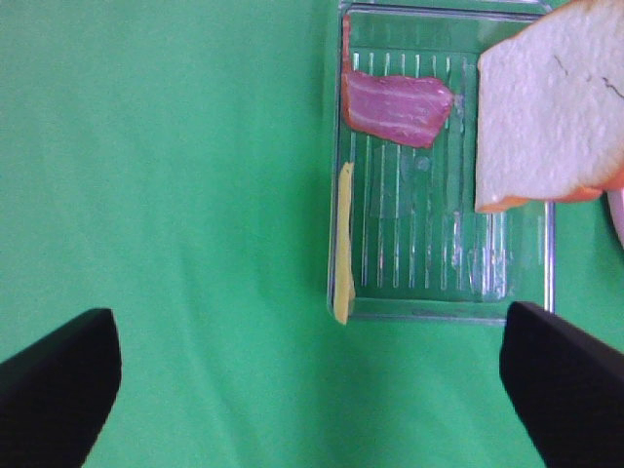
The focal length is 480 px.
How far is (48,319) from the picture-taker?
1.021 feet

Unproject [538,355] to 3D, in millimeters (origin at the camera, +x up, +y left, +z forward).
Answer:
(-31, -49, 105)

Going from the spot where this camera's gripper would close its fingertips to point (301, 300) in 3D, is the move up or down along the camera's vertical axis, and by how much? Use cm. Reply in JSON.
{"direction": "down", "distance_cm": 2.8}

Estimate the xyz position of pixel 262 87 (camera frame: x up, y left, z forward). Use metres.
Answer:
(0.087, 0.033, 0.333)

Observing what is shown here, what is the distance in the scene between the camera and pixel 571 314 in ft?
1.100

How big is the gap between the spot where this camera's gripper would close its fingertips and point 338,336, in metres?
0.210

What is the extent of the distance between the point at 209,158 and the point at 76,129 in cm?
8.8

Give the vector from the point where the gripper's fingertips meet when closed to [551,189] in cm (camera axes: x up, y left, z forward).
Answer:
(4.4, -12.9, 13.8)

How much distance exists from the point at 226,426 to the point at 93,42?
0.885 ft

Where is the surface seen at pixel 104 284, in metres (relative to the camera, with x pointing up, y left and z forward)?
(-0.047, 0.134, 0.315)

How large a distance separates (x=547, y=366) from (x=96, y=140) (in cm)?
30.3

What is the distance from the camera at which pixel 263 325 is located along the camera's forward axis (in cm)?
32.0

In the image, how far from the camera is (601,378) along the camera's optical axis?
8.5cm

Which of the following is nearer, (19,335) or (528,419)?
(528,419)

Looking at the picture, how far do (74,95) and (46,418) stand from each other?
28.2 centimetres

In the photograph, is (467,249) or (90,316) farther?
(467,249)

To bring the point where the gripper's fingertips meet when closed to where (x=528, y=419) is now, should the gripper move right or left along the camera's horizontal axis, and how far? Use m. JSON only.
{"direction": "right", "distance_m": 0.050}

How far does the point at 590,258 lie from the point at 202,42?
12.12 inches

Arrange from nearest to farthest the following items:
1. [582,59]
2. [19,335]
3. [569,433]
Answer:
[569,433] < [582,59] < [19,335]

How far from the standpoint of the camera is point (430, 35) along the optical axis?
1.080ft

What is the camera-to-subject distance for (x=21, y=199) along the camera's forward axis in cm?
31.6

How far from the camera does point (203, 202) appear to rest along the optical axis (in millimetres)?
324

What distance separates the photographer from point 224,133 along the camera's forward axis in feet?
1.077

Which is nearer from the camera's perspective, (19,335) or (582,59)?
(582,59)

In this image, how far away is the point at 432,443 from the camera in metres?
0.323

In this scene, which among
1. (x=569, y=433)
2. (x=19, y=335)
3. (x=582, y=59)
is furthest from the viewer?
(x=19, y=335)

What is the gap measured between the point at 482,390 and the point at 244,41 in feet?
0.945
